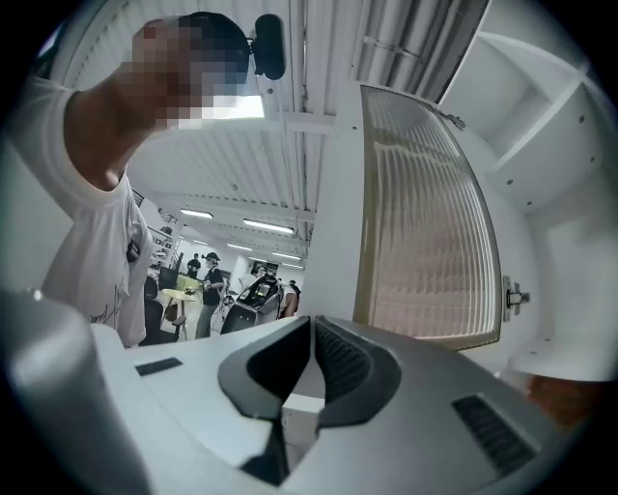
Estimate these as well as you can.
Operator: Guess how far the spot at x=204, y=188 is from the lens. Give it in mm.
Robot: 2790 millimetres or so.
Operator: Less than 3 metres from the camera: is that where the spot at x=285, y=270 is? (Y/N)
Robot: N
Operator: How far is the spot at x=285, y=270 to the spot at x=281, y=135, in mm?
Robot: Estimated: 3241 millimetres.
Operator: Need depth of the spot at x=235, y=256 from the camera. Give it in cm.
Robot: Roughly 378.6 centimetres from the viewpoint.
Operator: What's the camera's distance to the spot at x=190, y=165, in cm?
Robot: It's 211.6 centimetres away.
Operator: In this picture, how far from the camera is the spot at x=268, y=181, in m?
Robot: 2.363 metres, roughly.
